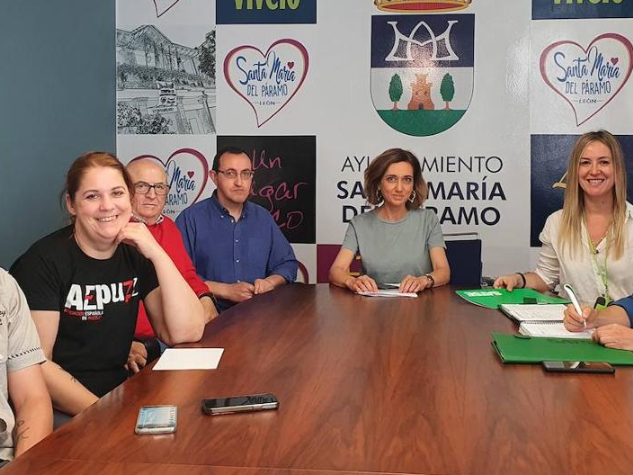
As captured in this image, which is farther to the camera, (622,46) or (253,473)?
(622,46)

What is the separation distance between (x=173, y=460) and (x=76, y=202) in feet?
3.95

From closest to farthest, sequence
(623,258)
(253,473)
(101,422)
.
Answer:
(253,473), (101,422), (623,258)

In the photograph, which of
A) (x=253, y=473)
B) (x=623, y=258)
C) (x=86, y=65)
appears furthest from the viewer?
(x=86, y=65)

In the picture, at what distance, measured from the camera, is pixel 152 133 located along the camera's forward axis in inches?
188

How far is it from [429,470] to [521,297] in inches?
73.6

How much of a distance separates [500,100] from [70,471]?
12.4 ft

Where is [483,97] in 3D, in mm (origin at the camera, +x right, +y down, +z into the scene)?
(963, -807, 4583)

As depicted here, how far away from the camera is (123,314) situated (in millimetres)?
2388

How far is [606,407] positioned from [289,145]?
10.8 feet

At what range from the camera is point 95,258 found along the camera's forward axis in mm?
2370

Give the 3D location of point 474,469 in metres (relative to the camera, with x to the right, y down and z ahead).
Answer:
(0.26, 0.38, 1.30)

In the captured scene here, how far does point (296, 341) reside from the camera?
2.31 meters

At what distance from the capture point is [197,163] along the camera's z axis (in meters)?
4.77

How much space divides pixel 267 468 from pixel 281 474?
0.04 m

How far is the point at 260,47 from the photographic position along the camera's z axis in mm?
4683

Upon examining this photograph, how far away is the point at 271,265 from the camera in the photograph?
158 inches

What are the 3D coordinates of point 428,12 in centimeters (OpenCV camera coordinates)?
(65, -130, 457)

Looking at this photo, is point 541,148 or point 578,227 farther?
point 541,148

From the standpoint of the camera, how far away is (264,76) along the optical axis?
4695mm

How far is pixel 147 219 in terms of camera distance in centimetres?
342

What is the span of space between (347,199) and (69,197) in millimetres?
2501

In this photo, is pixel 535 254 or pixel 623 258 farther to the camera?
pixel 535 254
